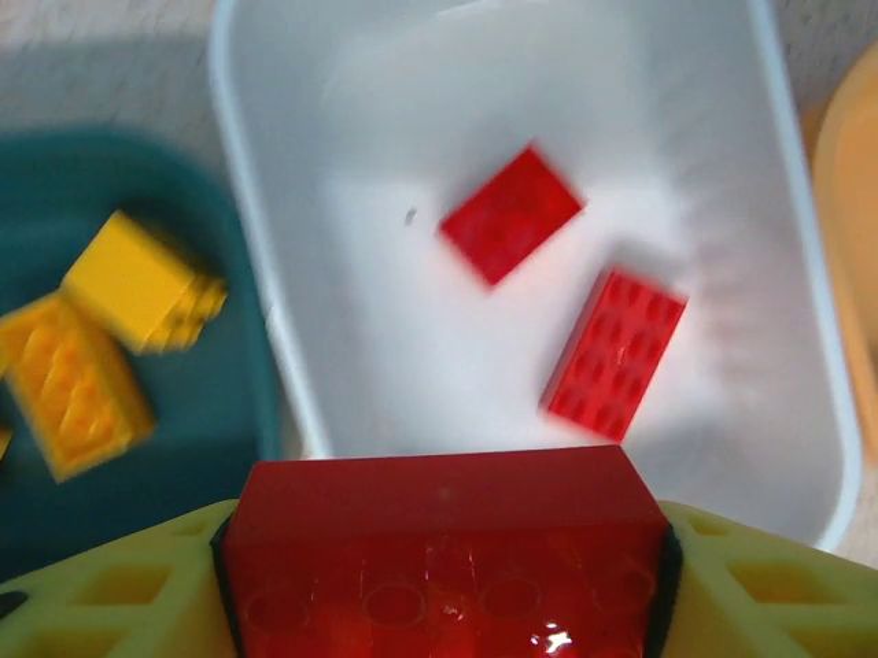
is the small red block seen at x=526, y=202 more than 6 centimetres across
no
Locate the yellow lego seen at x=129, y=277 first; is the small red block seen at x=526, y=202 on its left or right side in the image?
right
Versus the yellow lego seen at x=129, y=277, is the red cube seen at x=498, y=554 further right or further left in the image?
right
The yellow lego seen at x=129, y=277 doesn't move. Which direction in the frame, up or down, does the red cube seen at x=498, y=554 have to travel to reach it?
up
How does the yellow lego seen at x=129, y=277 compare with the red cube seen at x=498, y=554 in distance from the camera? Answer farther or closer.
farther
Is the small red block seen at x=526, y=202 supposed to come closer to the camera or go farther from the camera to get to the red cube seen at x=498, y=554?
closer
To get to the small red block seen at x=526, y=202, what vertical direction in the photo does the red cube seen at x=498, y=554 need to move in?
up
